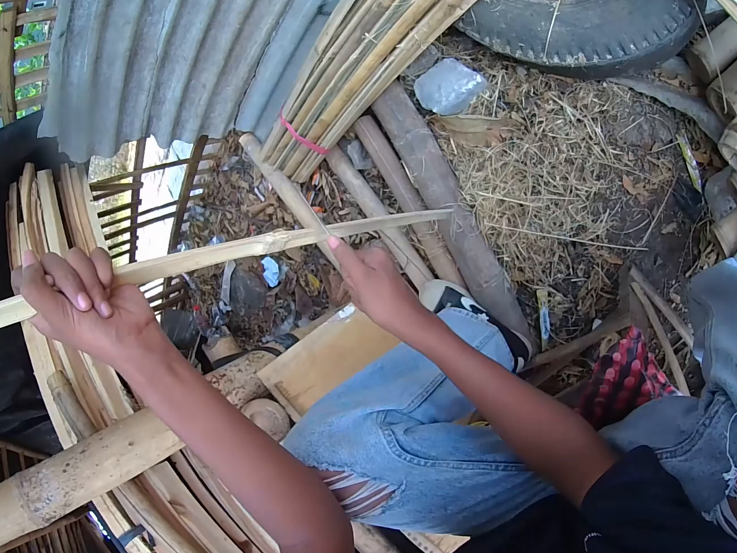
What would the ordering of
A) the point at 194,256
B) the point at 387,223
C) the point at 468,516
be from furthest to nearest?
the point at 387,223, the point at 468,516, the point at 194,256

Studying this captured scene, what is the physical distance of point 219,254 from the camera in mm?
288

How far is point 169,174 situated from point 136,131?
3291mm

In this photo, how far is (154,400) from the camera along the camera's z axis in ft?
0.69

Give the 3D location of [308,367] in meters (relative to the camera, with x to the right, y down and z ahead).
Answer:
(-0.111, 0.169, 0.625)

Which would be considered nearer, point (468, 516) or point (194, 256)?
point (194, 256)

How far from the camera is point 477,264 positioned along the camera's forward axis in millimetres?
664

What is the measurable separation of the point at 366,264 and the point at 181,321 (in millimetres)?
1931

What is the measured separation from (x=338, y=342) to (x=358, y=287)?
36.4 centimetres

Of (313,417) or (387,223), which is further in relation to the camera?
(387,223)

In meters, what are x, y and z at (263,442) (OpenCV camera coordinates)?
(-0.089, 0.143, 0.265)

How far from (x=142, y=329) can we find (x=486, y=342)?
522 millimetres

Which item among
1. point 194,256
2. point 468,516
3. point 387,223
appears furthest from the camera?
point 387,223

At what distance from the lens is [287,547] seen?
24.9cm

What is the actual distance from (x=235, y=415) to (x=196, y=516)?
1.397ft

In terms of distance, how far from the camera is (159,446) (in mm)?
398

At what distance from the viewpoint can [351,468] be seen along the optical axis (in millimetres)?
324

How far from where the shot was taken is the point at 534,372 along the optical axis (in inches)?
28.48

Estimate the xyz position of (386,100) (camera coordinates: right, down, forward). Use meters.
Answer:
(0.039, -0.364, 0.653)

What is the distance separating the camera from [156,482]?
0.45 meters

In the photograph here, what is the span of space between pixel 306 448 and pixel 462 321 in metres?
0.38

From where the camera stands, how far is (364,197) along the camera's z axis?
81.5 centimetres
